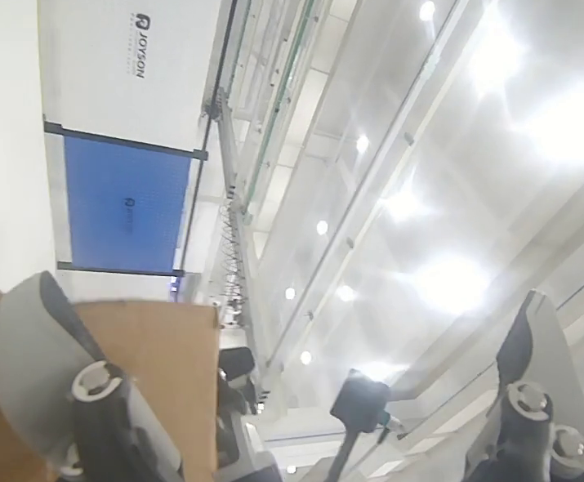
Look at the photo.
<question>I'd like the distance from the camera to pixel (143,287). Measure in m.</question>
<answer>Maybe 4.31 meters.</answer>
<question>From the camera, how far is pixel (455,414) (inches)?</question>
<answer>It's 244 inches away.</answer>
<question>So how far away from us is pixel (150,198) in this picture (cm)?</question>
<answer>Roughly 364 centimeters from the viewpoint.</answer>
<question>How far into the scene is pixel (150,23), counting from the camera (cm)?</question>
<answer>Depth: 276 centimeters.</answer>
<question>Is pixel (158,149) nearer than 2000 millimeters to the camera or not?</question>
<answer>No.</answer>
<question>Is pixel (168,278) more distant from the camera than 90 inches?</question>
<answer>Yes.</answer>
